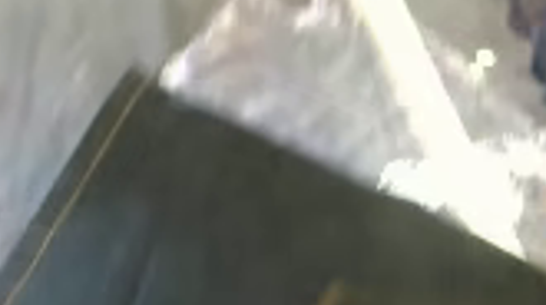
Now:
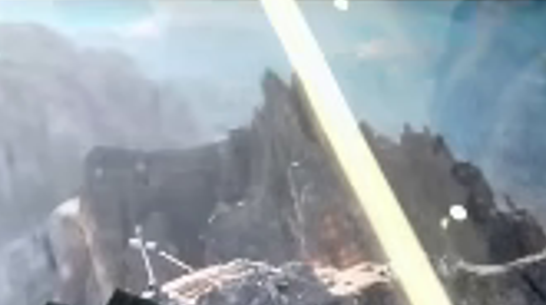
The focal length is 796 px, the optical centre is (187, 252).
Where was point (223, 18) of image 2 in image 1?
out of view
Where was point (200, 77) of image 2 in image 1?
out of view
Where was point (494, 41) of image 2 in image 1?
out of view
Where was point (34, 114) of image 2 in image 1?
out of view
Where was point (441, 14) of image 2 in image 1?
out of view
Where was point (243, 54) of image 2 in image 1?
out of view
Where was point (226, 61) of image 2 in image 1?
out of view
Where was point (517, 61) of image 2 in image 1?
out of view
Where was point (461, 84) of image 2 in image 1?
out of view
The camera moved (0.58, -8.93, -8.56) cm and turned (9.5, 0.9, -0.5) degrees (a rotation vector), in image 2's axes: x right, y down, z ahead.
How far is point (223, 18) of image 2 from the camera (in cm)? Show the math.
In image 1: out of view, so can't triangulate
Depth by eye: about 85.7 cm
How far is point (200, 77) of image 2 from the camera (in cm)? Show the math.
In image 1: out of view, so can't triangulate
Depth by eye: about 79.4 cm
